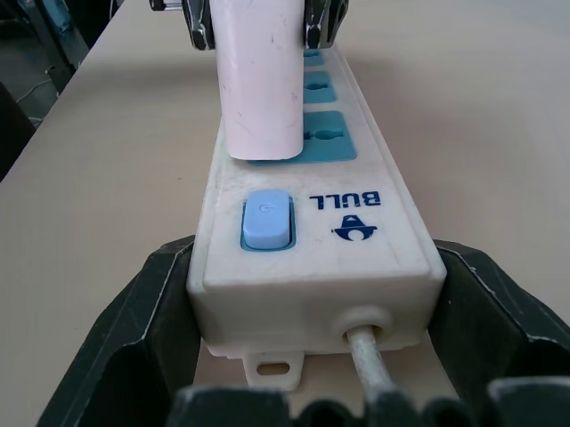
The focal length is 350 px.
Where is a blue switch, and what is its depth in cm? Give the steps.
Pixel: (265, 230)
Opposite edges: (243, 219), (289, 219)
Apparent span = 289 - 243 = 46 px
True span ≈ 1.0 cm
Distance from the camera = focal length * true span / apparent span = 350 * 1.0 / 46 = 7.6 cm
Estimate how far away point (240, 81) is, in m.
0.08
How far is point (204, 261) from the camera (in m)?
0.07
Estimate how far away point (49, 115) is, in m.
0.21
